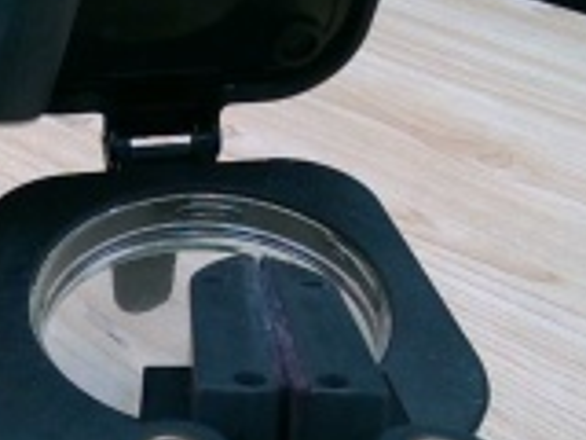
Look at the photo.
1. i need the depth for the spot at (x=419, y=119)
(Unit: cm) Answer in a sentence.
In this image, the depth of the spot at (x=419, y=119) is roughly 35.3 centimeters.
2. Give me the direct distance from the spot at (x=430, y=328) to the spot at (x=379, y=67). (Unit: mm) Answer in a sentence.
The estimated distance from the spot at (x=379, y=67) to the spot at (x=430, y=328) is 284 millimeters.
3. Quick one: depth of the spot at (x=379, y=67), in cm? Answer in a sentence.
In this image, the depth of the spot at (x=379, y=67) is roughly 39.1 centimeters.
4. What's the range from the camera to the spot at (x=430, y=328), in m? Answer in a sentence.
The camera is separated from the spot at (x=430, y=328) by 0.121 meters.
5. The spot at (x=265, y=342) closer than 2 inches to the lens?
no
